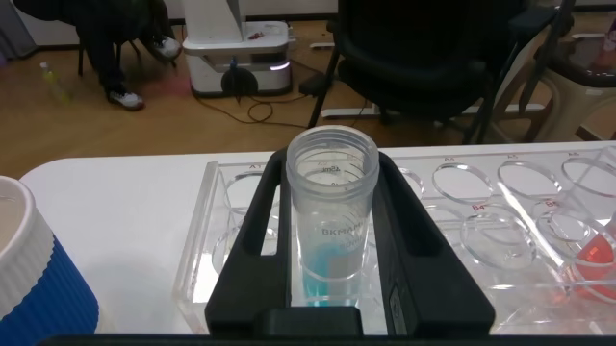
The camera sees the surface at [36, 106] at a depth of 174.7 cm.
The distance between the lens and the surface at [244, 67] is 167.1 cm.
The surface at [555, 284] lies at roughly 17.6 cm from the camera.
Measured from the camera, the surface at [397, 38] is 83.0 cm away.
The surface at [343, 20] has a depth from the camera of 94.3 cm.
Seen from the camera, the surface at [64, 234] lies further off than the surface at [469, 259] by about 3.0 cm.
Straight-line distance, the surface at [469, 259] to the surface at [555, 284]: 4.6 cm.
